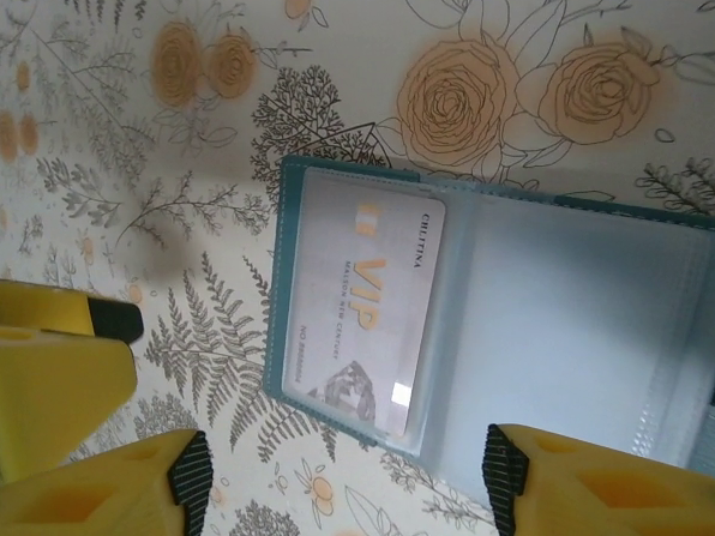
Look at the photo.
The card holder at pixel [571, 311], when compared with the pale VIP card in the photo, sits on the right.
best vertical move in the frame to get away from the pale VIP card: down
